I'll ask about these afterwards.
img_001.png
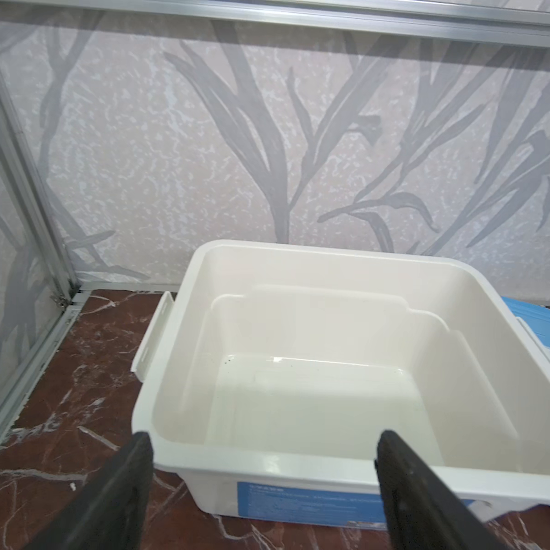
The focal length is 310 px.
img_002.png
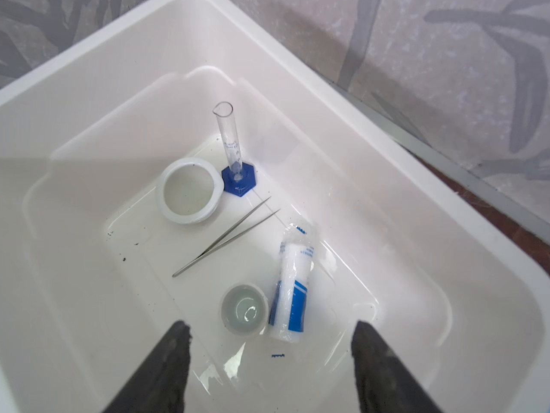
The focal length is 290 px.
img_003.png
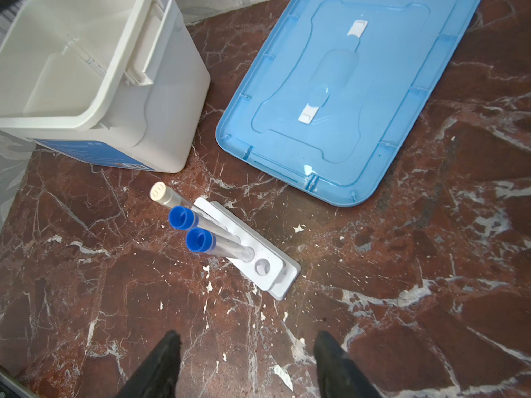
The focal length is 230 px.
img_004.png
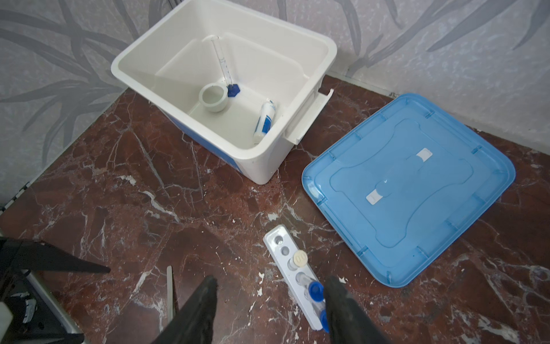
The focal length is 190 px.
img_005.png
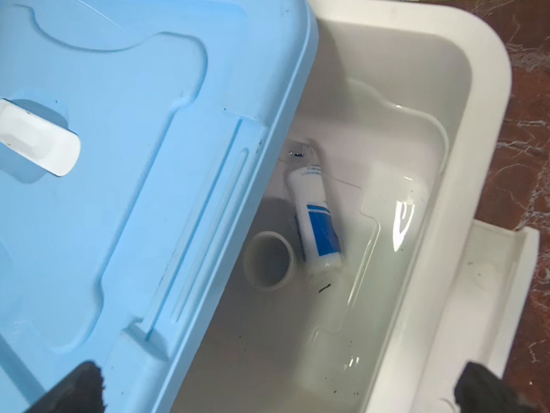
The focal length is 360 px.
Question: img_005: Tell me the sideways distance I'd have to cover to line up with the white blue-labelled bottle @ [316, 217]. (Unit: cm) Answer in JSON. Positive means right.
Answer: {"right_cm": 3.7}

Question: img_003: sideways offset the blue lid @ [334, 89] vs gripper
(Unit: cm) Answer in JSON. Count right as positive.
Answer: {"right_cm": 13.0}

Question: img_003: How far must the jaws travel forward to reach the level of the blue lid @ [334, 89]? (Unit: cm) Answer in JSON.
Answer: {"estimate_cm": 29.9}

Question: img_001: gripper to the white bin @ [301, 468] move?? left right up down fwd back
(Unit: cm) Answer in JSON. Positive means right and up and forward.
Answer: {"right_cm": 2.4, "up_cm": -9.5, "forward_cm": 5.6}

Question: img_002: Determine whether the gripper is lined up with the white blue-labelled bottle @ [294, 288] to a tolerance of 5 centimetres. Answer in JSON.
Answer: {"estimate": false}

